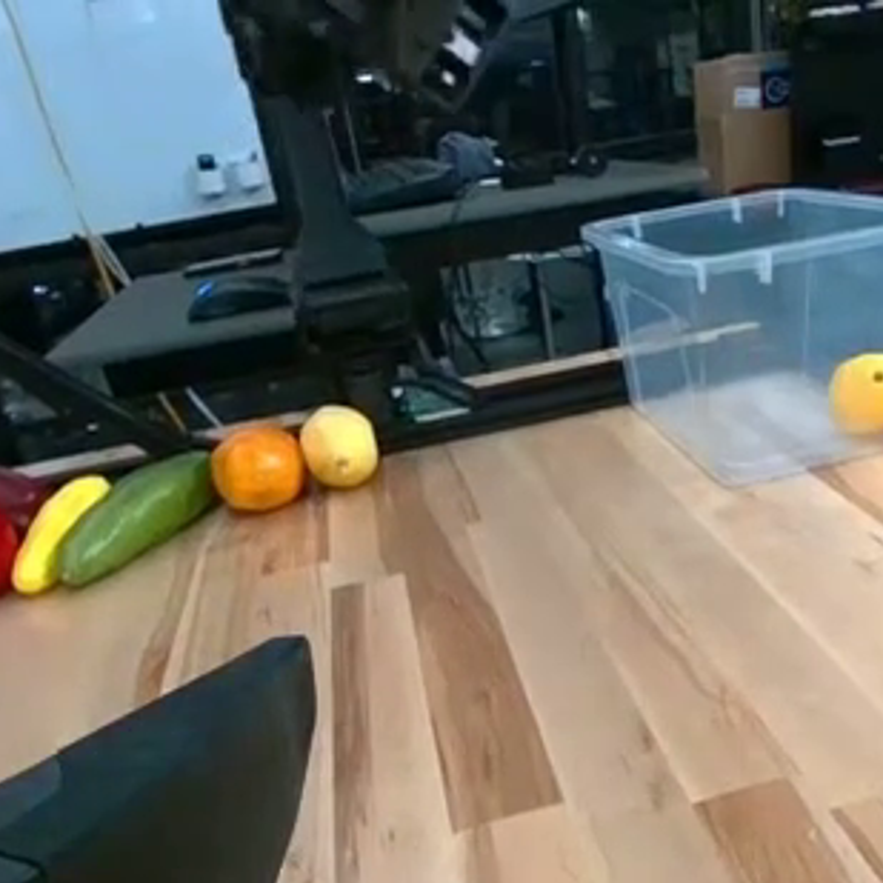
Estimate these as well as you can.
If the cucumber were pushed sideways toward the image's middle, would it go left or right? Right
Which image half, right or left, should the arm drop a lid in so it is on the other side from the cucumber? Right
